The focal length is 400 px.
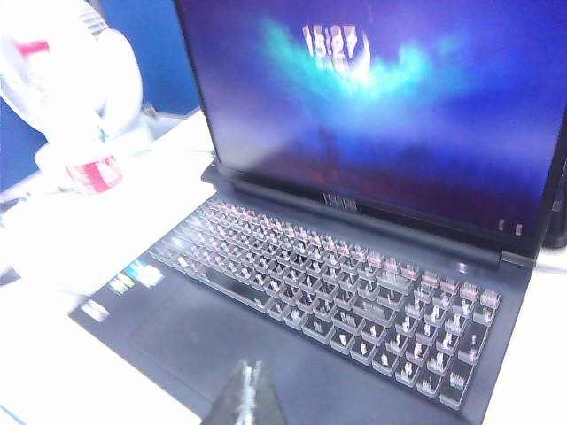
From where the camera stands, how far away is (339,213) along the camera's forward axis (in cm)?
42.4

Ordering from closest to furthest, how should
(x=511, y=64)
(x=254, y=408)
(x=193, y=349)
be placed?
(x=254, y=408) → (x=511, y=64) → (x=193, y=349)

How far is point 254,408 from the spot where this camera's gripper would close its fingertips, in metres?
0.01

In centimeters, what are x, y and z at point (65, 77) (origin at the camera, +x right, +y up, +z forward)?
(-25.5, 15.3, 46.2)

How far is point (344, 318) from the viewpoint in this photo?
1.085ft

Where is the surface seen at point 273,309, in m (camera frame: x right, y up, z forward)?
(-0.013, -0.085, 0.350)

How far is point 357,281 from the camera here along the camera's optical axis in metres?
0.36

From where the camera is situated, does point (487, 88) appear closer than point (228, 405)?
No

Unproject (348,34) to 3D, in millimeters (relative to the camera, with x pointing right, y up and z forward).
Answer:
(47, 139, 317)

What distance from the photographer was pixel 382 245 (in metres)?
0.39

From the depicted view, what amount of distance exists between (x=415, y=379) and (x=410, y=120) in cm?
19.4

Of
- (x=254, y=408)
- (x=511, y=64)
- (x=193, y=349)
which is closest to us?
(x=254, y=408)

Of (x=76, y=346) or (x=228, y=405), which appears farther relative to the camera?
(x=76, y=346)

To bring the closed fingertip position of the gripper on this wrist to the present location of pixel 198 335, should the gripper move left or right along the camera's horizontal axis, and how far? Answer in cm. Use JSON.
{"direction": "left", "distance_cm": 6.7}

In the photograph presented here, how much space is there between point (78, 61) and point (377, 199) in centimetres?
51.8

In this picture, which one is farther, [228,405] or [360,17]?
[360,17]

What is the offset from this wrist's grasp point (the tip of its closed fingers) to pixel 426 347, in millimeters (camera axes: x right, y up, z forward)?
(111, -64, 203)

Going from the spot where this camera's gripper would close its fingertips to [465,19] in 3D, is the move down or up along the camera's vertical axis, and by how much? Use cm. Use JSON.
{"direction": "up", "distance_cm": 16.2}

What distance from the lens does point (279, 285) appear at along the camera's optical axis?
371mm

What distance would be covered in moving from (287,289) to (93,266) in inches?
9.36

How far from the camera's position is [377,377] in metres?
0.29

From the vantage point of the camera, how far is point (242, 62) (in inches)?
15.61

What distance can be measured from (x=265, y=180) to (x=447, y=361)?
272 mm

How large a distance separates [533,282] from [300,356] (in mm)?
210

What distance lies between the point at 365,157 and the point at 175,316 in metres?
0.23

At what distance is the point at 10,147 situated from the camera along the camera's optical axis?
0.76 metres

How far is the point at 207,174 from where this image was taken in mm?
561
